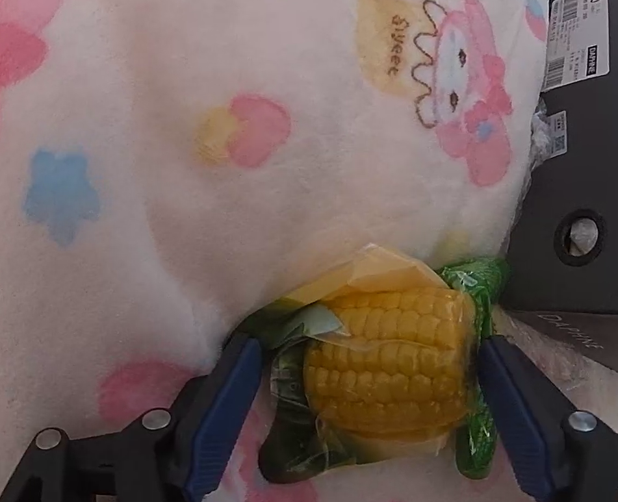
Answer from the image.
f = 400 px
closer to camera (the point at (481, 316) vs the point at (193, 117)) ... the point at (193, 117)
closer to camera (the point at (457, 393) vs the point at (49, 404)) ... the point at (49, 404)
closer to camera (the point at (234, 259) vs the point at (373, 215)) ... the point at (234, 259)
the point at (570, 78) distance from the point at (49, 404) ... 261 mm
